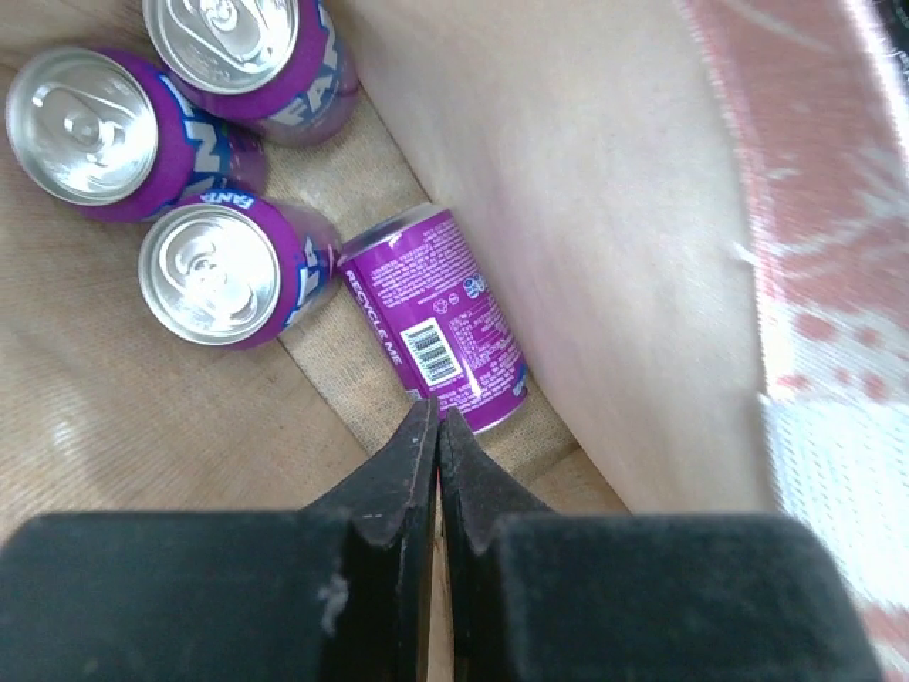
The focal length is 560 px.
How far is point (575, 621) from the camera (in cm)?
3.0
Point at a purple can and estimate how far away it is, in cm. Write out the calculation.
Location: (415, 280)
Opposite edges: (384, 221), (490, 426)
Apparent size = sqrt((490 - 384)^2 + (426 - 221)^2) = 231 px
Real size: about 11.1 cm
Distance from the camera = focal length * real size / apparent size = 560 * 11.1 / 231 = 26.9 cm
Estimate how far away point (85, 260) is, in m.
0.226
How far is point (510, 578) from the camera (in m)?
0.032
